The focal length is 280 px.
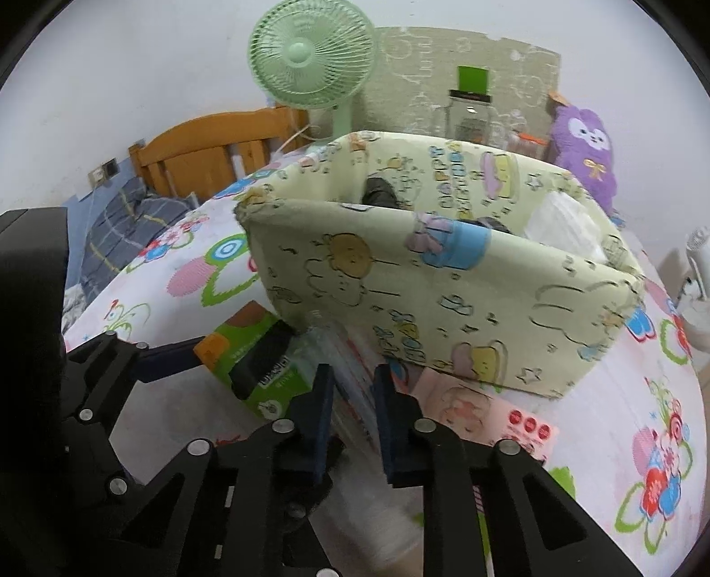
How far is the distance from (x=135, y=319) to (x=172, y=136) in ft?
2.920

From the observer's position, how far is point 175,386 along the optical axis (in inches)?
6.12

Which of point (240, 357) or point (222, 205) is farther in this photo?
point (222, 205)

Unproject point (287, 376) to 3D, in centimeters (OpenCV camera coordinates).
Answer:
(-3.5, 4.5, 13.5)

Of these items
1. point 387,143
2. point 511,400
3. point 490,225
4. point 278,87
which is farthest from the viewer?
point 278,87

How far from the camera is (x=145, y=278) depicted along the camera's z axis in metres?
0.253

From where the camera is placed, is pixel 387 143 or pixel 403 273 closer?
pixel 403 273

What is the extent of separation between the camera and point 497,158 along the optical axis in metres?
0.183

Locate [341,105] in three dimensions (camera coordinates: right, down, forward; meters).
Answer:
(-0.024, -0.340, 0.431)

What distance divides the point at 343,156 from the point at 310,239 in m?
0.122

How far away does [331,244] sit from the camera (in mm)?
113

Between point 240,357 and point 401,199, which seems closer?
point 240,357

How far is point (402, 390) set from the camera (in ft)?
0.489

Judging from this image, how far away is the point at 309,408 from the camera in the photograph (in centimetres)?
8.7

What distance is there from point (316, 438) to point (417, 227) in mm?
76

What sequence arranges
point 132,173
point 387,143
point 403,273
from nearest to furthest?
point 403,273
point 387,143
point 132,173

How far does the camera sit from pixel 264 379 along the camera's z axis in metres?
0.133

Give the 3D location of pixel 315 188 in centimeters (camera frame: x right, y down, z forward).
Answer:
(-2.6, -6.7, 17.4)

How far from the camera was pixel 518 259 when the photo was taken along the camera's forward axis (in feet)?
0.277

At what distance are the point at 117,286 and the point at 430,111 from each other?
630 millimetres

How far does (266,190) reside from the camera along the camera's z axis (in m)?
0.133

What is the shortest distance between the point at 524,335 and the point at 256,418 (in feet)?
0.488

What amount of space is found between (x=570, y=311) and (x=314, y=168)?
0.555ft
